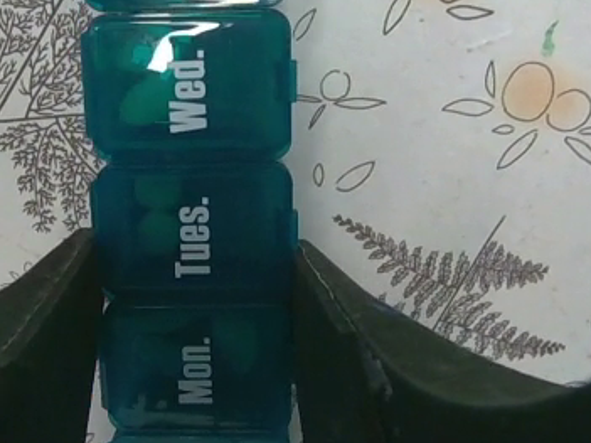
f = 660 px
How far from the camera would you say the spot at (443, 374) is? Report lengths in meters. Reply in plain English. Answer: Around 0.077 m.
Tell me the depth offset from the spot at (302, 295) to the spot at (393, 300). Report lengths in meters. Reply in plain English. Answer: I'd say 0.033 m.
How far apart, point to point, are the spot at (189, 155) and the spot at (187, 357)? Report lengths in meters. Reply in plain English. Answer: About 0.040 m.
What is the direct line distance between the spot at (443, 374) and the spot at (551, 362)? Report lengths in meters. Reply in plain English. Answer: I'd say 0.099 m.
how far away is the spot at (189, 155) from the camera in this shot
Report lengths in meters. Reply in plain English. Answer: 0.127 m or so.
How far is the spot at (187, 357) from where the picture was taken? Report lengths in meters. Reply in plain English. Answer: Its depth is about 0.132 m.
Find the depth of the spot at (551, 362). Report lengths in meters. Reply in plain English. Answer: It's about 0.165 m away.
From the spot at (393, 300), how far is the spot at (302, 295)? Report lengths in meters. Reply in plain English. Answer: Around 0.040 m.
